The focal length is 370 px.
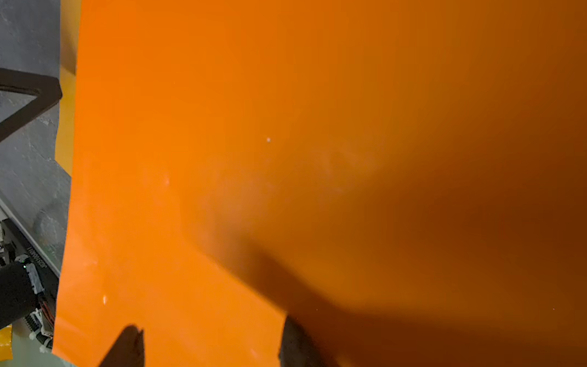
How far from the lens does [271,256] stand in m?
0.10

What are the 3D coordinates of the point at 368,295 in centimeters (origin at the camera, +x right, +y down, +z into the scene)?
(1.5, 2.1, 8.6)

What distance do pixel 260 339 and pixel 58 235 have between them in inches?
13.64

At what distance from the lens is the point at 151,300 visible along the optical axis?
130 mm

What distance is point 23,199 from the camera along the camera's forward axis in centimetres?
39.8

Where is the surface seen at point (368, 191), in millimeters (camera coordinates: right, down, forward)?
(14, 1, 78)

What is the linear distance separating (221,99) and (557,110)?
0.198 ft

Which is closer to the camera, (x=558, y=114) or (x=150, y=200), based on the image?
(x=558, y=114)

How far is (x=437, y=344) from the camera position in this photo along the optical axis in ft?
0.27

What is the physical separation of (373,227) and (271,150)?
26 mm

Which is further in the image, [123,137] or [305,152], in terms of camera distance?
[123,137]

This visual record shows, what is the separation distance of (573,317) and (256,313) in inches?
2.55

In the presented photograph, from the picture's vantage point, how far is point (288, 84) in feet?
0.25

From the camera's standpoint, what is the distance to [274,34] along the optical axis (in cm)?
7.3

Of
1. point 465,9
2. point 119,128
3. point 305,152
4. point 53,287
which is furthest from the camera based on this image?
point 53,287

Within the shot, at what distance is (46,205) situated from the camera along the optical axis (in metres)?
0.36

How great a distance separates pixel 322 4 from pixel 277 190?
40 millimetres

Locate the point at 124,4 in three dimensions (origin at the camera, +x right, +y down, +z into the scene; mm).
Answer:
(-48, -48, 93)

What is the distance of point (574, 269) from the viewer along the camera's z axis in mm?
66

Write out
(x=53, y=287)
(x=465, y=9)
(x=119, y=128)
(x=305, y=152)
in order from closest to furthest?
(x=465, y=9) < (x=305, y=152) < (x=119, y=128) < (x=53, y=287)

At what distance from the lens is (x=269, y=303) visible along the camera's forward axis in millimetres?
102

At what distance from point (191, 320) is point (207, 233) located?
1.31 inches
